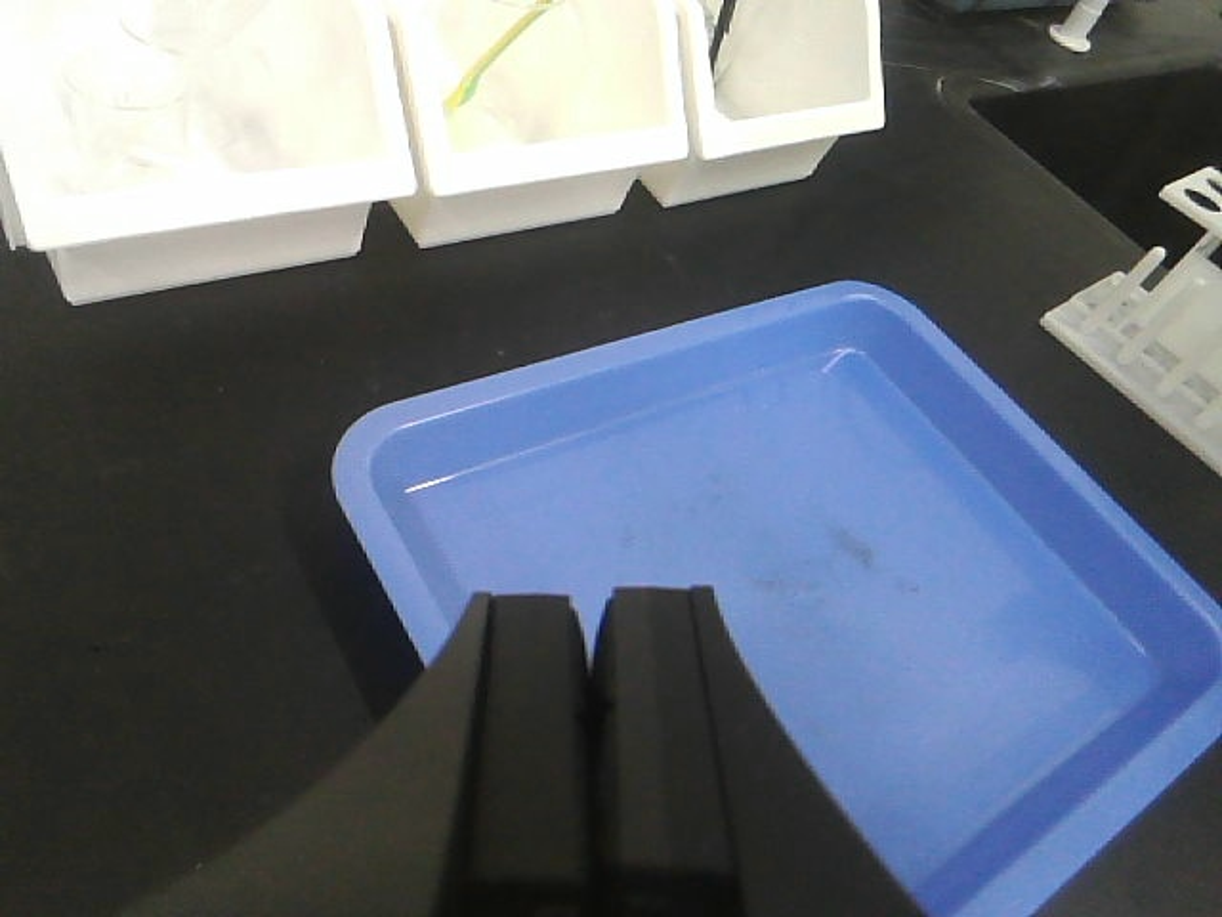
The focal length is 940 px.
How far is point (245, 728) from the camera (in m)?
0.310
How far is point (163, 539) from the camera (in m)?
0.344
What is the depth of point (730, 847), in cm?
6.9
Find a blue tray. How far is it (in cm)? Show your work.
Position in the image: (982, 654)
Edge pixels: (471, 382), (1202, 749)
Size in the image = √((1202 − 471)² + (749 − 382)²) = 818 px
True size ≈ 31.5 cm
Distance = focal length × true size / size in the image = 940 × 31.5 / 818 = 36.2 cm
